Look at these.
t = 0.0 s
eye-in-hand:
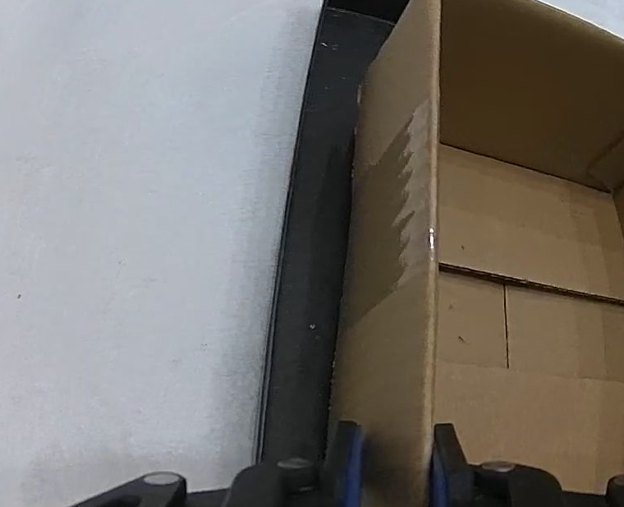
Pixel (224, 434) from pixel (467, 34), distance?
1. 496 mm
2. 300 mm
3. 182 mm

3.

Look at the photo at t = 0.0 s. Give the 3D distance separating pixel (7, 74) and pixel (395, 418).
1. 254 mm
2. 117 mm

1.

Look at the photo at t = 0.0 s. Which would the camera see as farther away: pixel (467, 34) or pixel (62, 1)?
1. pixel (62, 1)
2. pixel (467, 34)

1.

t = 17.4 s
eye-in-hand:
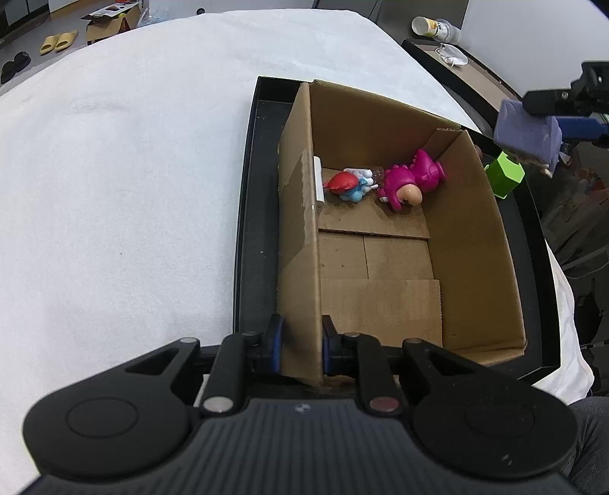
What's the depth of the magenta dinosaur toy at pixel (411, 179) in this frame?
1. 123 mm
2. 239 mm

2.

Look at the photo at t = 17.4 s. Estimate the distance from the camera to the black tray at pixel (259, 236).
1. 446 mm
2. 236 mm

2.

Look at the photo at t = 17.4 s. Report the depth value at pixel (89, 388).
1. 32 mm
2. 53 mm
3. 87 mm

2.

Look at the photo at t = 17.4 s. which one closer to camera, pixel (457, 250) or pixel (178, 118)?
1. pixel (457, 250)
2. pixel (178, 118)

1.

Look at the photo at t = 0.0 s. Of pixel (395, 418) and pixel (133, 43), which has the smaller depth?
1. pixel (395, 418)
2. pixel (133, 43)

1.

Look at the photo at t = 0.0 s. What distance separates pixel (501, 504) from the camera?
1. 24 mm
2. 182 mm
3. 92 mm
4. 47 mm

3.

